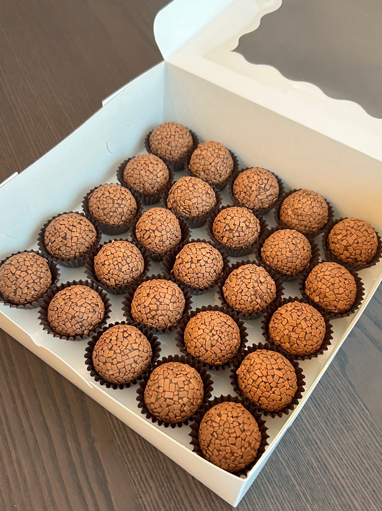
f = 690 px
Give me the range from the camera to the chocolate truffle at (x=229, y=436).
The chocolate truffle at (x=229, y=436) sits 12.9 in from the camera.
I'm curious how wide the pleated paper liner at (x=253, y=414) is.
The pleated paper liner at (x=253, y=414) is roughly 1.5 in across.
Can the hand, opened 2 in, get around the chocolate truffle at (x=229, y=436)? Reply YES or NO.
YES
